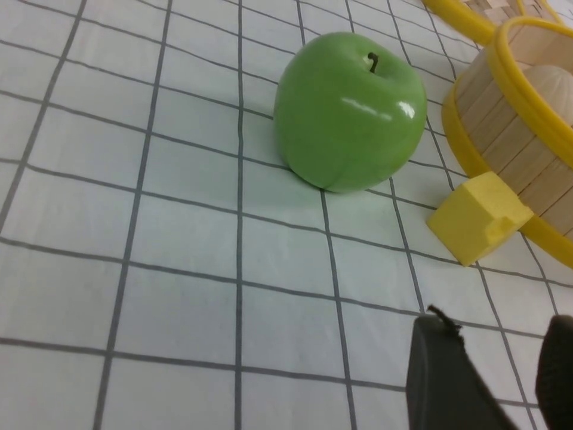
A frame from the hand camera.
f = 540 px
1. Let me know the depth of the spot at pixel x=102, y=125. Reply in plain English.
Relative to the camera, the spot at pixel x=102, y=125 sits at a depth of 25.2 centimetres.
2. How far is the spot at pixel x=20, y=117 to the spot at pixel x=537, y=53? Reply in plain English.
The distance separating the spot at pixel x=20, y=117 and the spot at pixel x=537, y=53 is roughly 39.7 centimetres.
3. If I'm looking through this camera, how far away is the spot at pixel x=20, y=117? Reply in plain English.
The spot at pixel x=20, y=117 appears at a camera distance of 23.5 centimetres.
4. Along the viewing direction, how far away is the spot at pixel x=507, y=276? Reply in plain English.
From where the picture was taken, the spot at pixel x=507, y=276 is about 30.6 centimetres away.
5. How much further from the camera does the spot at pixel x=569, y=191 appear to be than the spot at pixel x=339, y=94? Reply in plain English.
Along the optical axis, the spot at pixel x=569, y=191 is offset behind the spot at pixel x=339, y=94 by 7.2 centimetres.
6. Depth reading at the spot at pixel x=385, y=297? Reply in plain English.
The image puts the spot at pixel x=385, y=297 at a depth of 25.6 centimetres.
